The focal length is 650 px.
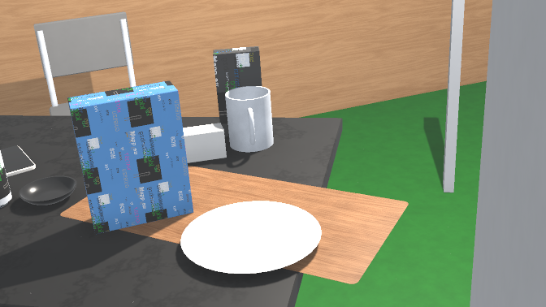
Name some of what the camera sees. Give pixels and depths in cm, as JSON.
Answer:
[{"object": "plate", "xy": [250, 237], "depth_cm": 96.1}, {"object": "block", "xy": [205, 142], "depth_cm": 122.9}]

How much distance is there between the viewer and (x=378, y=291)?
2317 millimetres

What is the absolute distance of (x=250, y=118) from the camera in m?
1.208

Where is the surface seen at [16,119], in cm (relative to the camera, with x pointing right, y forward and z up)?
(-62.0, 154.2, 8.2)

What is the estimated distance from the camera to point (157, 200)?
102.1 centimetres

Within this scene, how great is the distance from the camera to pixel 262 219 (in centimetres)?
100.8

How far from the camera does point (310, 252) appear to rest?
0.895 m

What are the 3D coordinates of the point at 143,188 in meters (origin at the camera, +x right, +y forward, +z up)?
(-0.203, 1.005, -0.055)

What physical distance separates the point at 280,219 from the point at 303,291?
4.608 feet

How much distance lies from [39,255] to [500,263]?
2.413ft

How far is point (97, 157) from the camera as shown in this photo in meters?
0.961

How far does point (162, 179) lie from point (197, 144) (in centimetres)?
22.6

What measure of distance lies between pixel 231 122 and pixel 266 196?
230mm

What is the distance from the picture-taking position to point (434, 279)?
2.361m

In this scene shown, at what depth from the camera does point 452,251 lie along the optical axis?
252.6 centimetres
